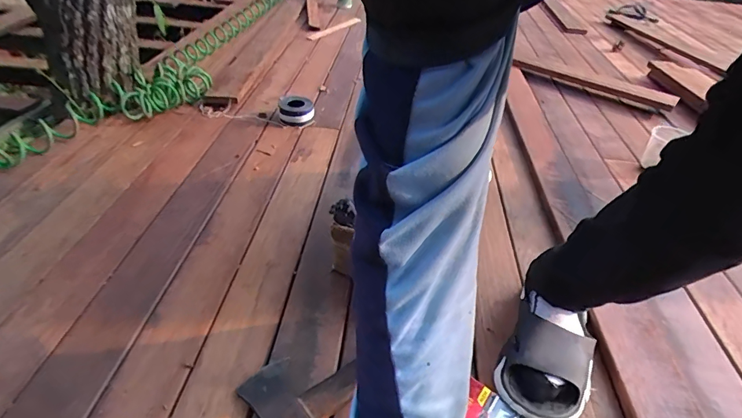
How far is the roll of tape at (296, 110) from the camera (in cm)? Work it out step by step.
Opposite edges: (278, 110), (315, 110)
Actual span ≈ 9.3 cm
Span in pixels = 315 - 278 = 37 px
Focal length ≈ 420 px
Depth = focal length · actual span / span in pixels = 420 · 9.3 / 37 = 105.6 cm
